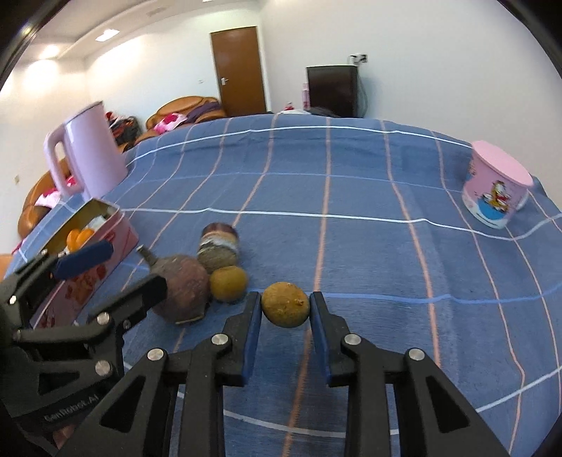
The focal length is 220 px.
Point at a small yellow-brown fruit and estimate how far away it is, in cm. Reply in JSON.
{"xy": [285, 304], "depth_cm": 10.6}
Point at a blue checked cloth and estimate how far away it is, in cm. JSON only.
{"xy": [369, 197], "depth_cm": 23.2}
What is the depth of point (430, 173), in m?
0.252
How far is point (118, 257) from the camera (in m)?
0.191
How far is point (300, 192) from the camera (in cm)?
24.8
